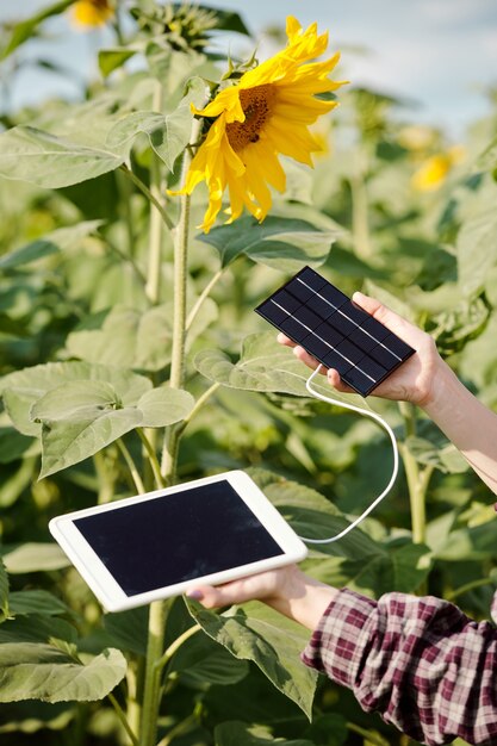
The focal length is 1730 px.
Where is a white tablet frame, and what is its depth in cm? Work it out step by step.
Pixel: (125, 601)
Edge pixels: (70, 560), (290, 527)
Apparent size = √((290 − 70)² + (560 − 527)²) = 222 px
Real size ≈ 18.3 cm
Distance from the camera = focal length × real size ÷ apparent size = 1730 × 18.3 ÷ 222 = 142.6 cm
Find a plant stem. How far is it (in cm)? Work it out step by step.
Pixel: (180, 317)
Edge pixels: (169, 482), (194, 120)
Apparent size = √((194 − 169)² + (482 − 120)²) = 363 px
Real size ≈ 34.3 cm
Distance from the camera = focal length × real size ÷ apparent size = 1730 × 34.3 ÷ 363 = 163.5 cm
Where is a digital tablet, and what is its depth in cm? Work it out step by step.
Pixel: (175, 540)
Edge pixels: (68, 554), (287, 526)
Apparent size = √((287 − 68)² + (554 − 526)²) = 221 px
Real size ≈ 18.5 cm
Distance from the camera = focal length × real size ÷ apparent size = 1730 × 18.5 ÷ 221 = 144.8 cm
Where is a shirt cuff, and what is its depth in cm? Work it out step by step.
Pixel: (341, 638)
Edge pixels: (328, 675), (358, 594)
Apparent size = √((358 − 328)² + (675 − 594)²) = 86 px
Real size ≈ 7.4 cm
Distance from the camera = focal length × real size ÷ apparent size = 1730 × 7.4 ÷ 86 = 148.9 cm
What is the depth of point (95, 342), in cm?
192.6
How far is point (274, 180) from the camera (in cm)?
162.3
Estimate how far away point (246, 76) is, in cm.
147.3
